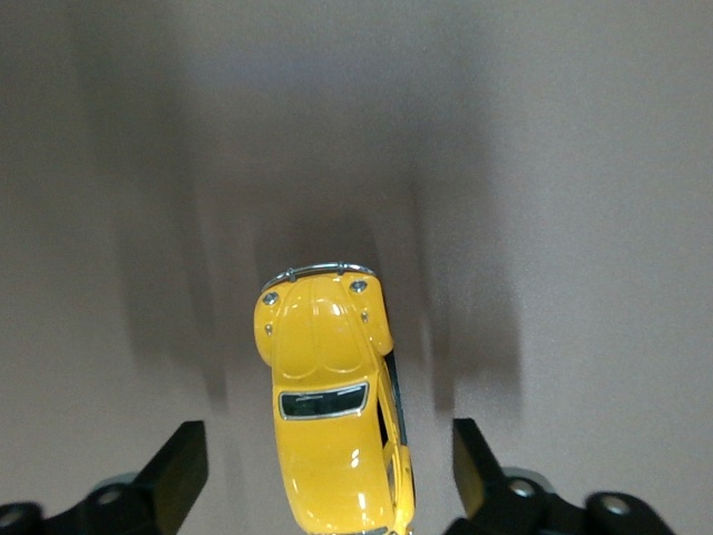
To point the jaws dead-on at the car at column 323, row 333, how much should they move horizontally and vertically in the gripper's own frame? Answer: Left 0.0 cm, up 4.4 cm.
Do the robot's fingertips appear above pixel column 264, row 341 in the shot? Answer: No.
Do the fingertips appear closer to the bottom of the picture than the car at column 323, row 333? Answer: Yes.
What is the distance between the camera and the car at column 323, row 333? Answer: About 12.9 cm.
